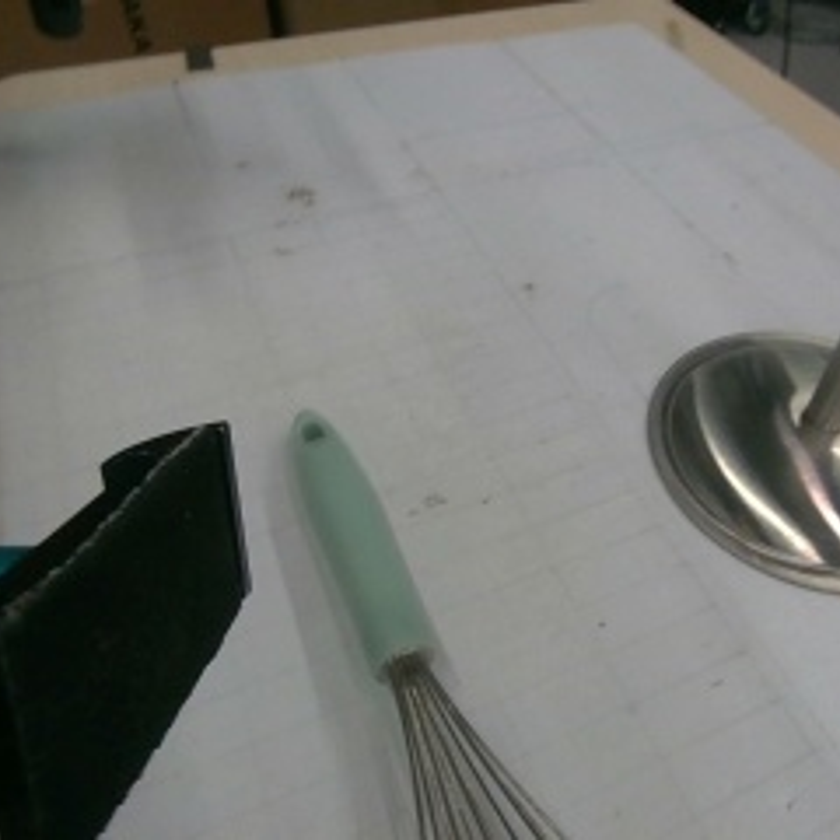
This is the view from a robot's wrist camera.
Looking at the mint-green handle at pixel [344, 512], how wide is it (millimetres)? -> roughly 25 mm
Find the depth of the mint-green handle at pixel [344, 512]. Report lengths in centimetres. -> The mint-green handle at pixel [344, 512] sits about 27.9 cm away.
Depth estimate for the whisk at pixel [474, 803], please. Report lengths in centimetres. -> 23.6 cm or so.
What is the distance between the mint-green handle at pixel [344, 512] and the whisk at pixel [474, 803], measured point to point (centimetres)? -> 10.8 cm or so.
